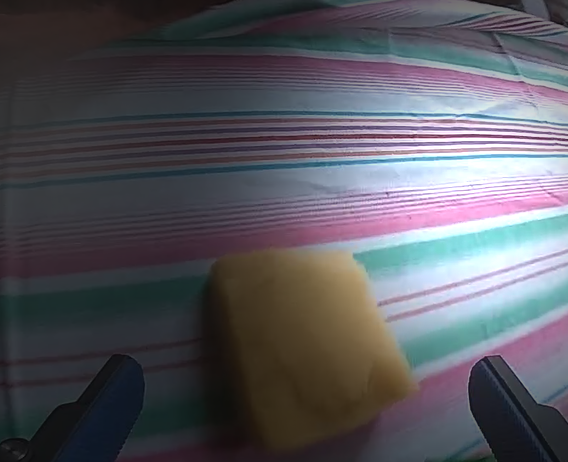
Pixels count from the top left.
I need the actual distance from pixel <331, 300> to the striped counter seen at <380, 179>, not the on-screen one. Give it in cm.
8 cm.
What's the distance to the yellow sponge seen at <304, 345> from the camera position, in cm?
15 cm.
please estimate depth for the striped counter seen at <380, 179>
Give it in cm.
22 cm.
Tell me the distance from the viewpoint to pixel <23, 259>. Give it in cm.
15 cm.
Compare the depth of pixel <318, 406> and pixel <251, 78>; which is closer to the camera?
Pixel <318, 406>.
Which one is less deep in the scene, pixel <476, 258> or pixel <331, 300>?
Pixel <331, 300>.
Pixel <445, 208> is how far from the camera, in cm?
22 cm.
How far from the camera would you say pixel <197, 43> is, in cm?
22 cm.
